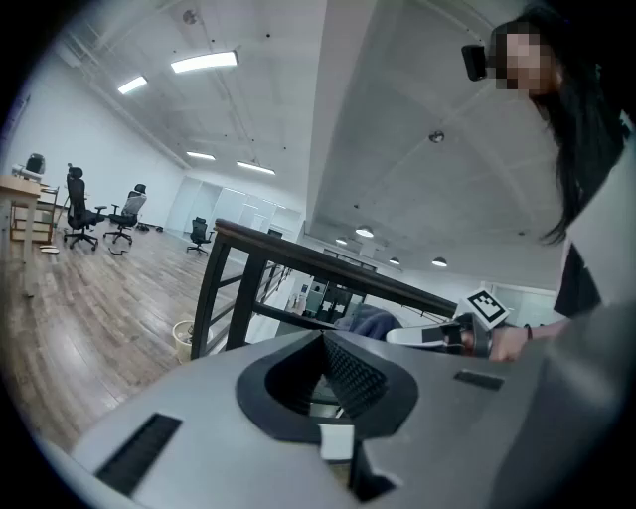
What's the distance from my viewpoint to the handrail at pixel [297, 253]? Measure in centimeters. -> about 49.9 centimeters
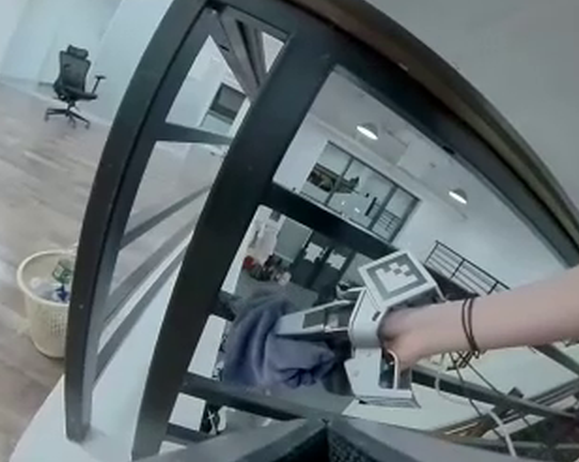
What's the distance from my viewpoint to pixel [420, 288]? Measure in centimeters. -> about 28.3 centimeters
